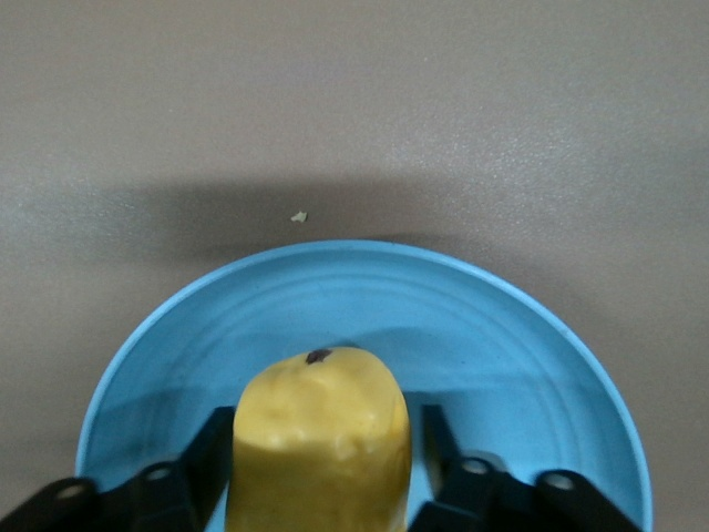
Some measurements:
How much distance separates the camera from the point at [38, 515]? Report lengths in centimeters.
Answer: I'd say 9.5 cm.
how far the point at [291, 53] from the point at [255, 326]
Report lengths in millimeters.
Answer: Best guess: 96 mm.
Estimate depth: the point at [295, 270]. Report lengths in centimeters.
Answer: The camera is 15.0 cm from the point at [295, 270].
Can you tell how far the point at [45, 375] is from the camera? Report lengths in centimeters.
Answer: The depth is 17.1 cm.
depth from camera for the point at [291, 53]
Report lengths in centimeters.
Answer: The camera is 14.5 cm from the point at [291, 53].
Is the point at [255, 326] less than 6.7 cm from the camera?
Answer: No.
